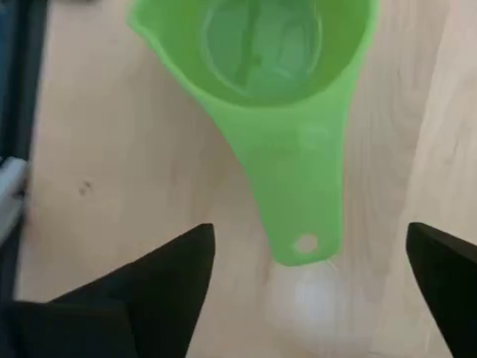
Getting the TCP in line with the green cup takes 0.02 m left and 0.06 m up.
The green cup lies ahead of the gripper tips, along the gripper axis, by 0.06 m.
